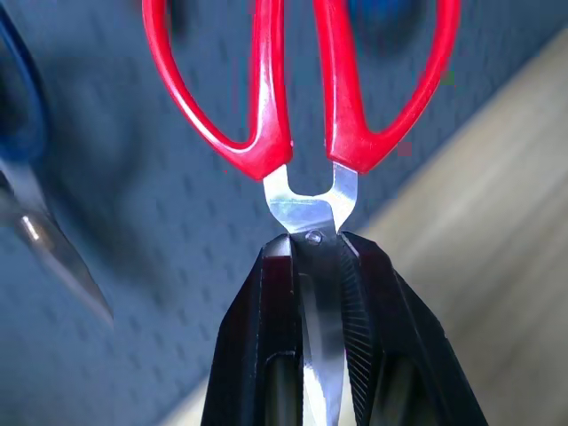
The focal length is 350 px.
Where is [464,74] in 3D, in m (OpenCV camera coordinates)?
(0.168, -0.128, 0.315)

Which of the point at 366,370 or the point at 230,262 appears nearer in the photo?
the point at 366,370

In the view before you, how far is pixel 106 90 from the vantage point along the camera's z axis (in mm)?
200

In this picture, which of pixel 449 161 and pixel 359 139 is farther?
pixel 449 161

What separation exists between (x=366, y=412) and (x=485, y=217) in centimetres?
22.9

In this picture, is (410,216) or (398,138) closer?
(398,138)

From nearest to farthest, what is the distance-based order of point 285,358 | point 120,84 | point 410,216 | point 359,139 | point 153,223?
1. point 285,358
2. point 359,139
3. point 120,84
4. point 153,223
5. point 410,216

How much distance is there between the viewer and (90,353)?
26.2 centimetres

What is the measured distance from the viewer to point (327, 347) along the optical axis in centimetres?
9.7

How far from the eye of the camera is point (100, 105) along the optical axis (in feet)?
0.659

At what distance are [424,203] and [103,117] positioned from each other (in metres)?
0.244

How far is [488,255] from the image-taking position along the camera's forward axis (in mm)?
237

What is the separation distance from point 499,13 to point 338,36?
316 mm

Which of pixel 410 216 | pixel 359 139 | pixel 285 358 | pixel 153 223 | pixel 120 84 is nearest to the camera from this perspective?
pixel 285 358

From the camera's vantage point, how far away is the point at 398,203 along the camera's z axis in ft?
1.009

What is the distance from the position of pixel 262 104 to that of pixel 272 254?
39mm

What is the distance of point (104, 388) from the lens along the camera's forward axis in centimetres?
27.9

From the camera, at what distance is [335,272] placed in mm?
95

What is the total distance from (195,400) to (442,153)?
0.306m

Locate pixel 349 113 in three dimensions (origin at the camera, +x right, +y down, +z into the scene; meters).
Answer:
(0.017, -0.026, 0.090)

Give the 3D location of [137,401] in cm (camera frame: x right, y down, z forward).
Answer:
(-12.4, 16.2, 29.6)

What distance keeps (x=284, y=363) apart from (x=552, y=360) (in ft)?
0.744

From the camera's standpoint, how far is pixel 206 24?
0.697ft
